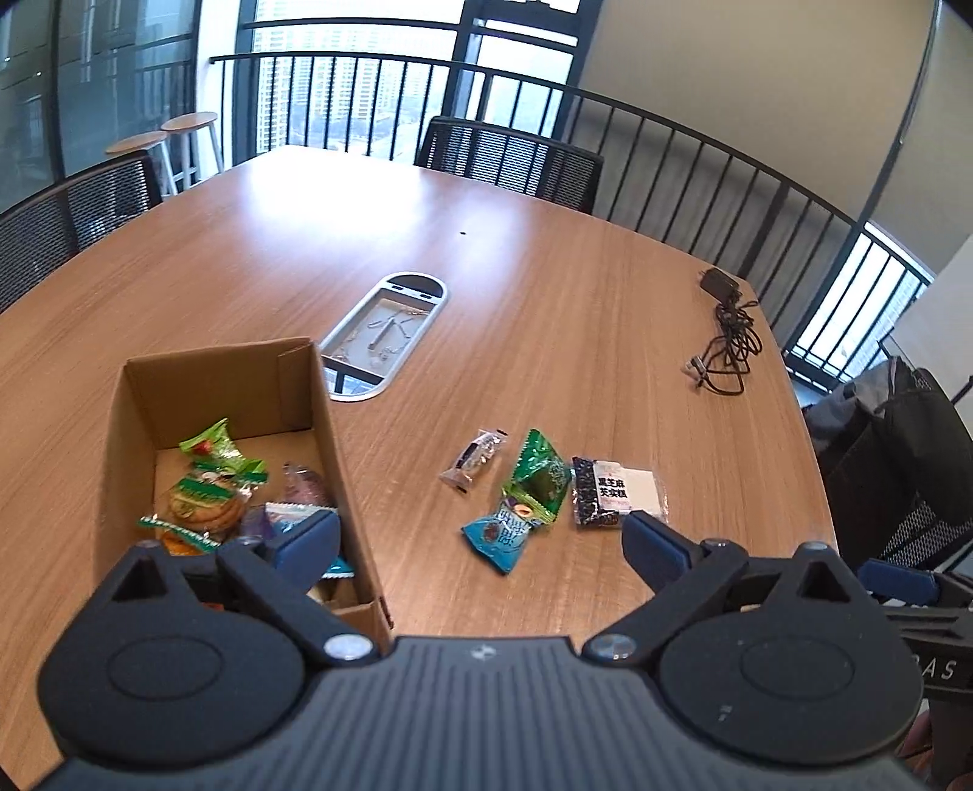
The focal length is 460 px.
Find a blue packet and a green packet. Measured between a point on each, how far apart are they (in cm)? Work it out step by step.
Blue packet: at (498, 536), depth ≈ 32.8 cm
Green packet: at (535, 490), depth ≈ 35.5 cm
Difference in the image plane ≈ 4.3 cm
Depth difference = 35.5 - 32.8 = 2.7 cm
Straight-line distance = √(difference in the image plane² + depth difference²) = √(4.3² + 2.7²) = 5.1 cm
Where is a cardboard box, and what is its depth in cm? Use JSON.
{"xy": [272, 391], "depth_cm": 32.4}
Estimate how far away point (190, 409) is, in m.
0.301
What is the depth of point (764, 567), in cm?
8.0
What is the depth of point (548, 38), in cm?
133.1
